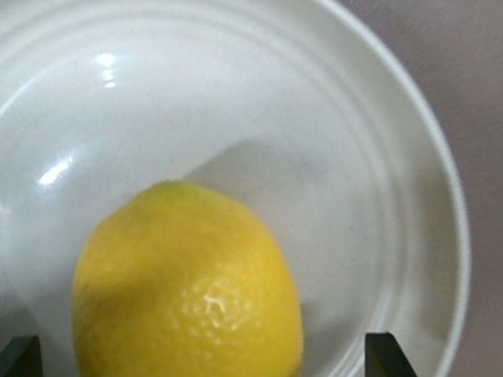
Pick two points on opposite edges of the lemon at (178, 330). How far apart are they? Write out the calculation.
True span ≈ 5.9 cm
Edges: (73, 330), (303, 330)
Span in pixels = 303 − 73 = 230 px
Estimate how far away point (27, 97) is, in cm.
17.6
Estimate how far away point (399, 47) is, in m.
0.178
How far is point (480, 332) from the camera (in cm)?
19.0
